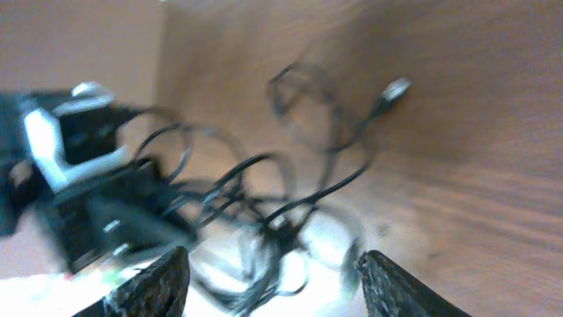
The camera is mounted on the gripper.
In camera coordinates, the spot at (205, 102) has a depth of 53.1 centimeters.
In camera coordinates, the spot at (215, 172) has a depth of 46.9 centimeters.
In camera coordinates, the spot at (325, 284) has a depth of 27.3 centimeters.
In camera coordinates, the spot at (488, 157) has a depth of 18.1 centimeters.
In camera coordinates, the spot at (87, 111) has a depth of 19.7 centimeters.
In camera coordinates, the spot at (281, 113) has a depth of 35.1 centimeters.
